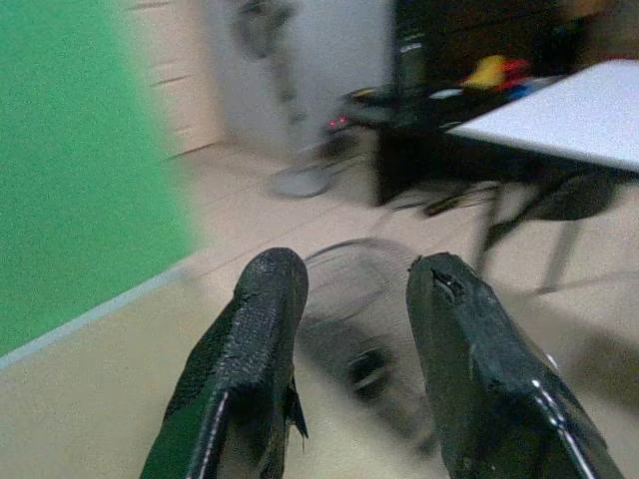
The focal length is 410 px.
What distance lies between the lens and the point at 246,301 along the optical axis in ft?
0.225

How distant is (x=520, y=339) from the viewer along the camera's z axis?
61mm

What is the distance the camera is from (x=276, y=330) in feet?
0.209

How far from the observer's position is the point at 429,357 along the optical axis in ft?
0.249

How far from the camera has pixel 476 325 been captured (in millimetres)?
65

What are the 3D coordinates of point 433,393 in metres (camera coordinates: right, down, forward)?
(0.020, 0.028, 0.073)

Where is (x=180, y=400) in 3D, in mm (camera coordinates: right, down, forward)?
(-20, 23, 57)

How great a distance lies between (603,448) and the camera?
0.183 feet

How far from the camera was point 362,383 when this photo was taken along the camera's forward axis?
0.783m

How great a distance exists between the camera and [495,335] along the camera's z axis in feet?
0.204

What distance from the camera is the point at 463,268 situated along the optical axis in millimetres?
78

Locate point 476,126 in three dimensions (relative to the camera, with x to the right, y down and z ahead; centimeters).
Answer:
(25.8, -19.0, 68.7)
